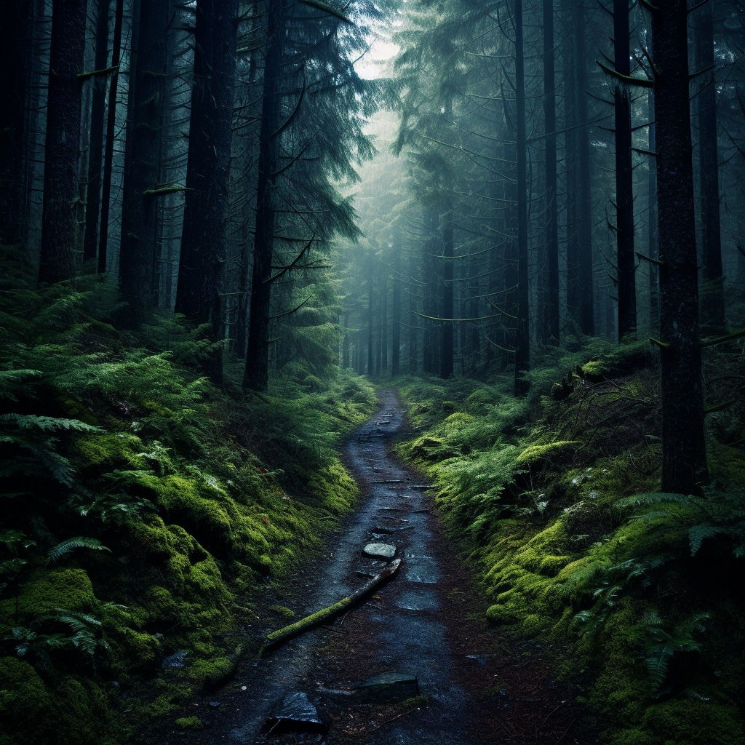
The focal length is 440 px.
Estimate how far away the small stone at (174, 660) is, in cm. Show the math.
Edge pixels: (162, 666), (187, 653)
Real size: about 22.3 cm
Apparent size = sqrt((187 - 162)^2 + (666 - 653)^2) = 28 px
Depth = focal length * real size / apparent size = 440 * 22.3 / 28 = 350.4 cm
